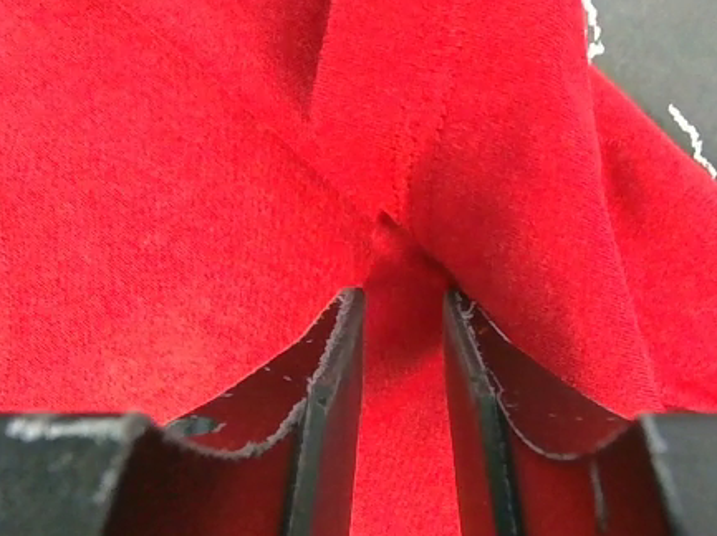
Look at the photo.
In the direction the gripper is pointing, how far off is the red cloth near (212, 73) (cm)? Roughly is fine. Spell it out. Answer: four centimetres
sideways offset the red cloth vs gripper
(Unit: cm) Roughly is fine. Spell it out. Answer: left four centimetres
